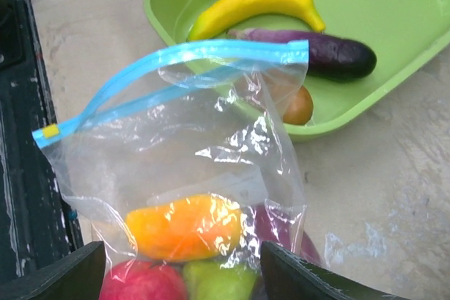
> Which way, left or right, should the purple eggplant at (x=341, y=60) be dragged across the image to reach the red apple at (x=143, y=295)?
Left.
> To be centred horizontally in the shot, must the green tray at (x=406, y=20) move to the right or to the left?
Left.
> do the fingertips undershoot the green tray at (x=406, y=20) when the gripper goes 20 centimeters forward? Reply YES or NO.
YES.
> Say whether the green tray at (x=406, y=20) appears up or down from the red apple at (x=143, y=295) in the image.
Up.
> Direction in the image for moving the purple eggplant at (x=341, y=60) to the red apple at (x=143, y=295)? Answer up or down.
Down.
